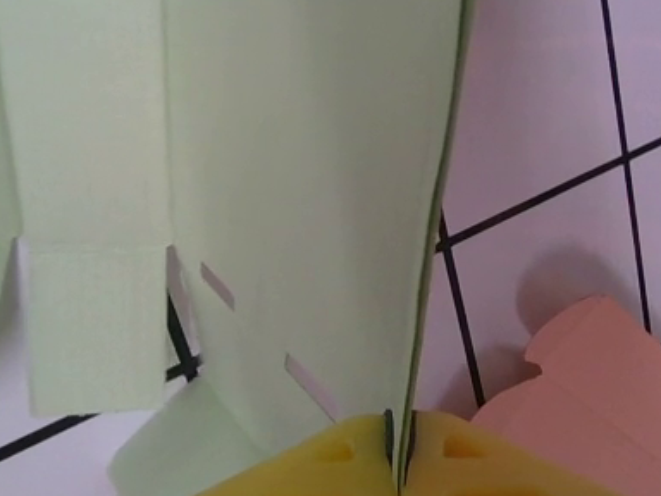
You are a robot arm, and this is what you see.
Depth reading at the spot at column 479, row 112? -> Approximately 24.6 cm
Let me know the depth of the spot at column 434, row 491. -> Approximately 7.0 cm
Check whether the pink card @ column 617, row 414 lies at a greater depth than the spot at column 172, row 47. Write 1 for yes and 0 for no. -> 1
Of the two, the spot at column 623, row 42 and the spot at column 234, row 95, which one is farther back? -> The spot at column 623, row 42
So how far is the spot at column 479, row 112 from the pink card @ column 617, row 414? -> Approximately 15.1 cm
